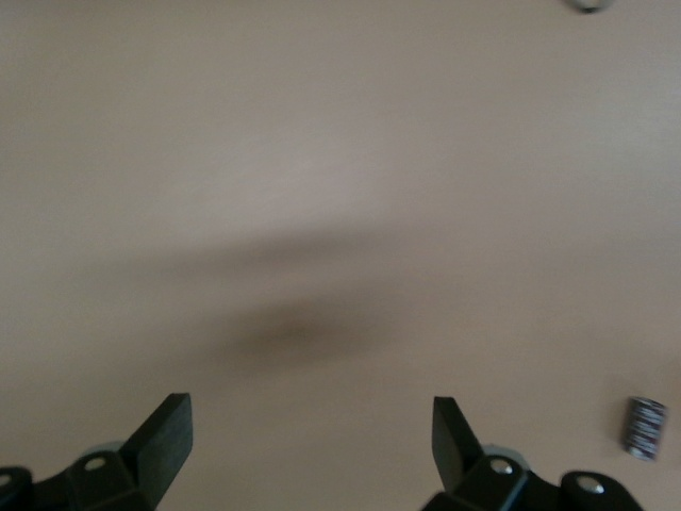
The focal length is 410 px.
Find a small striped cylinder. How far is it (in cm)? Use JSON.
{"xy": [642, 425], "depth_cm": 45.3}
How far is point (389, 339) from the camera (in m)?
0.42
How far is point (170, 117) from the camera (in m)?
0.37
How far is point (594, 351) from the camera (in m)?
0.46
